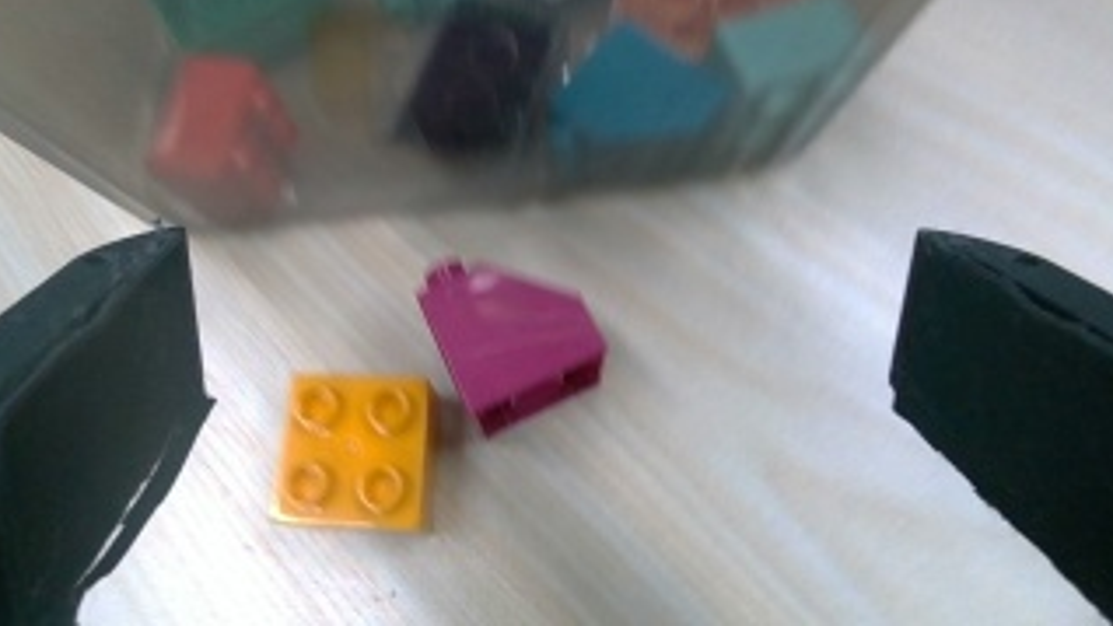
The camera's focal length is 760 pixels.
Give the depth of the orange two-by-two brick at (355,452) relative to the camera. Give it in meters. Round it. about 0.16 meters
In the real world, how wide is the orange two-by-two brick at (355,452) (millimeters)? about 33 millimeters
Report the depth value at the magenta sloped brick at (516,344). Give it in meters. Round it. about 0.16 meters
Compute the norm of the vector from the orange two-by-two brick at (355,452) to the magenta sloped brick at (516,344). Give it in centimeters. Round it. about 4 centimeters
